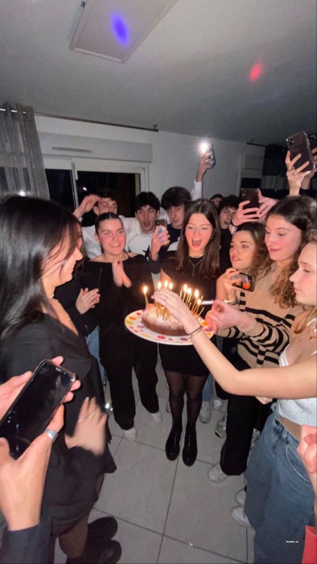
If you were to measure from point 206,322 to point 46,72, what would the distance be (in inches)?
118

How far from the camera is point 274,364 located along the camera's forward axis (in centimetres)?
147

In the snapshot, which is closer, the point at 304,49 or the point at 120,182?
the point at 304,49

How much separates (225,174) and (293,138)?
6557 millimetres

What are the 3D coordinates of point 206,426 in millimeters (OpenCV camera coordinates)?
(479, 1450, 2369)

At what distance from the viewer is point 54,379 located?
767mm

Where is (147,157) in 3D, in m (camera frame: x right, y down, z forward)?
(-0.25, -2.86, 5.44)

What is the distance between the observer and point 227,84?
2.96 meters

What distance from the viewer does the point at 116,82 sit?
2.76 m

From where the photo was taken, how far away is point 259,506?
4.10 ft

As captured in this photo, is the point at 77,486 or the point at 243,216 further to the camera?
the point at 243,216

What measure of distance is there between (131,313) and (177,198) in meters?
1.90

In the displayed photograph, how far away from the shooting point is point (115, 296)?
2.06 meters

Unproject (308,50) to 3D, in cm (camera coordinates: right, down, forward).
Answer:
(145, -224, 229)

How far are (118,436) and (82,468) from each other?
4.57 feet

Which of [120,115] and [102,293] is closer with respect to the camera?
[102,293]

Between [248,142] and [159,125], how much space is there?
11.8 feet

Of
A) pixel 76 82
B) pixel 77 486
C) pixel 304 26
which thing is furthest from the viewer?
pixel 76 82

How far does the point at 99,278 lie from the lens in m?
2.10

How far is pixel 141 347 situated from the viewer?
218 cm

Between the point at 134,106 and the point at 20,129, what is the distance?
1.78 metres

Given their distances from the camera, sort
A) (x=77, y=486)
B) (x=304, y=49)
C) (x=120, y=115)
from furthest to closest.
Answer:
(x=120, y=115), (x=304, y=49), (x=77, y=486)

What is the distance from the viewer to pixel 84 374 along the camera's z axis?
3.50 ft
